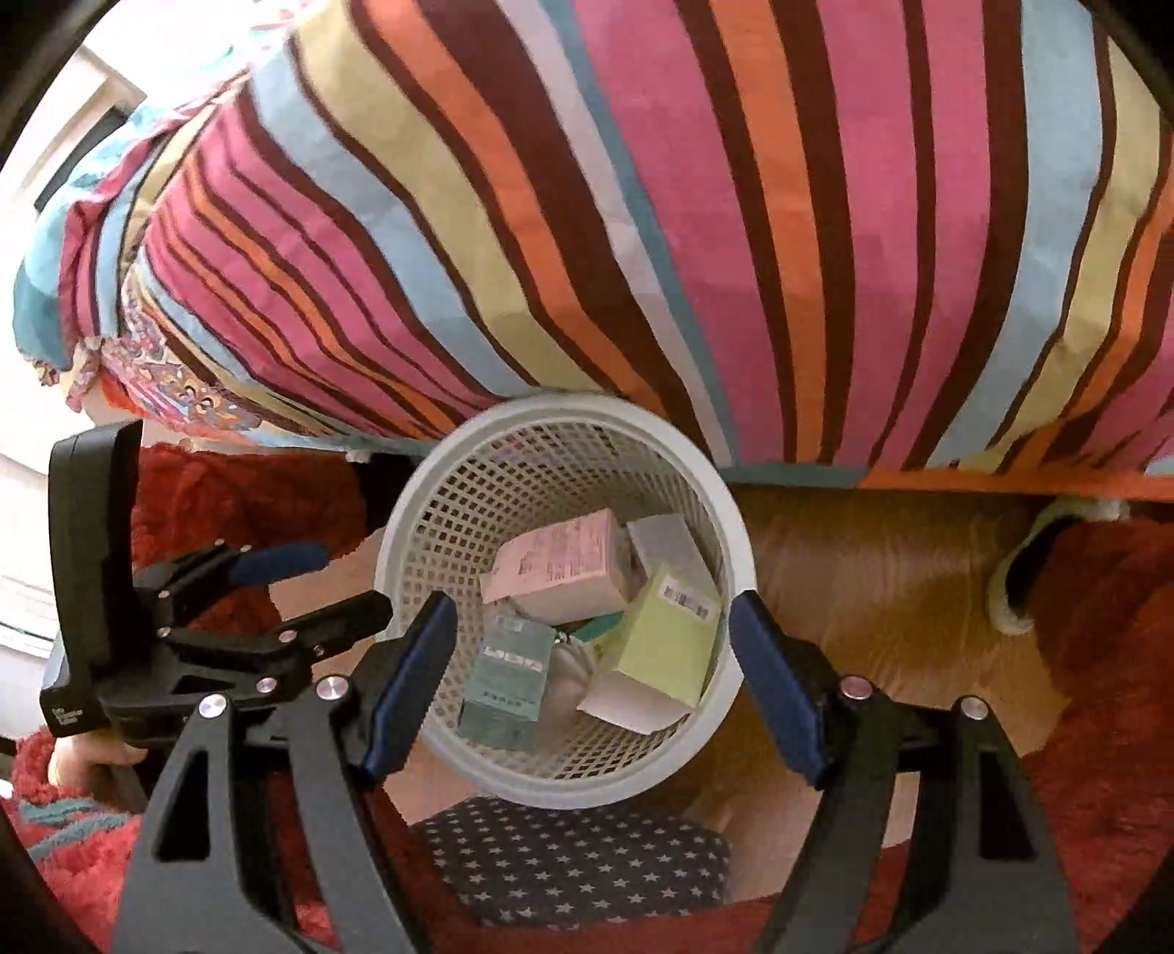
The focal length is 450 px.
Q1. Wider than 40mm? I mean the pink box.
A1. Yep.

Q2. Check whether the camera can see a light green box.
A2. Yep.

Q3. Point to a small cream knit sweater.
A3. Not in this picture.

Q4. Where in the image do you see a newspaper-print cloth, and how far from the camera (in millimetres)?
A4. Can't see any newspaper-print cloth.

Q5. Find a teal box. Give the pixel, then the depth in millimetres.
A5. 511,682, 252mm

